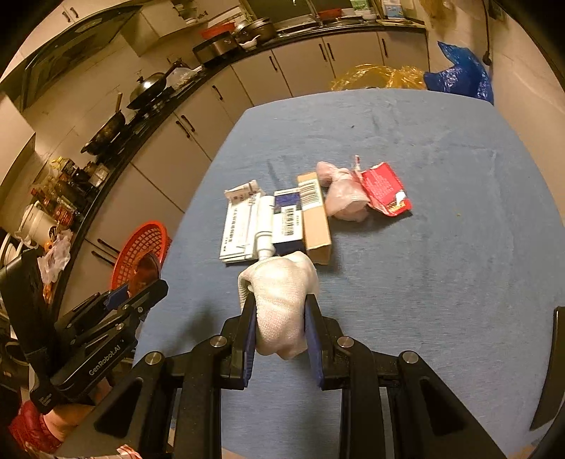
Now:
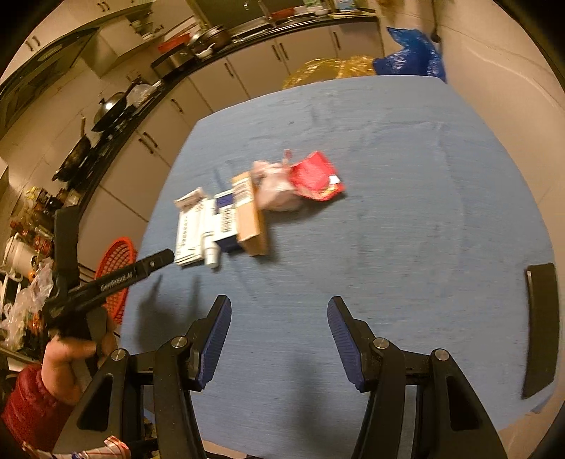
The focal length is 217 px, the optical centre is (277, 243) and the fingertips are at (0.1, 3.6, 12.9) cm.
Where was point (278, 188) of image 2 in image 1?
[353, 196]
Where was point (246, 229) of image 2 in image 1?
[315, 235]
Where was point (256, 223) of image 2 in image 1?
[328, 231]
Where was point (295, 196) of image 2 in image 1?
[366, 207]
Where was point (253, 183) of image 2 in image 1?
[320, 186]
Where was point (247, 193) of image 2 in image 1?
[316, 196]
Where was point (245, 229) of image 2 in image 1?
[314, 235]
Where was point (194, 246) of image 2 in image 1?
[244, 244]
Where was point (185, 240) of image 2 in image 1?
[233, 235]
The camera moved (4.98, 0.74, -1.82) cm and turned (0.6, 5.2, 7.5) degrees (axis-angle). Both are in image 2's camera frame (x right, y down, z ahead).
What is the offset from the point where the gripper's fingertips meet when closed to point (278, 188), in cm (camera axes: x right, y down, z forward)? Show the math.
In image 1: (353, 196)
Lens distortion: small
Without the rotation = (353, 196) rotated by (-0.6, -5.2, -7.5) degrees = (325, 192)
Parallax in x = 325 − 278 = 47 px
Pixels from centre = 325 − 277 = 48 px
Depth = (focal length × move right − pixels from centre × move ahead) ÷ parallax = (217 × 4.98 − 48 × (-1.82)) ÷ 47 = (1080.66 − (-87.36)) ÷ 47 = 1168.02 ÷ 47 = 24.9 cm
Right of the camera ≈ 0.1 cm
Down from the camera ≈ -6.6 cm
Offset = (right, down, depth) − fingertips = (0.1, -6.6, 24.9) − (0.1, 3.6, 12.9) = (0.0, -10.2, 12.0) cm
Between the fingers? no
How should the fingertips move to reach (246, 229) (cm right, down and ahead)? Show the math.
In image 1: (315, 235)
Lens distortion: small
Without the rotation = (315, 235) rotated by (-0.6, -5.2, -7.5) degrees = (294, 234)
Parallax in x = 294 − 246 = 48 px
Pixels from centre = 294 − 277 = 17 px
Depth = (focal length × move right − pixels from centre × move ahead) ÷ parallax = (217 × 4.98 − 17 × (-1.82)) ÷ 48 = (1080.66 − (-30.94)) ÷ 48 = 1111.6 ÷ 48 = 23.2 cm
Right of the camera = (x − centre x) × depth ÷ focal length = (246 − 277) × 23.2 ÷ 217 = -3.3 cm
Down from the camera = (y − centre y) × depth ÷ focal length = (229 − 243) × 23.2 ÷ 217 = -1.5 cm
Offset = (right, down, depth) − fingertips = (-3.3, -1.5, 23.2) − (0.1, 3.6, 12.9) = (-3.4, -5.1, 10.3) cm
Between the fingers? no
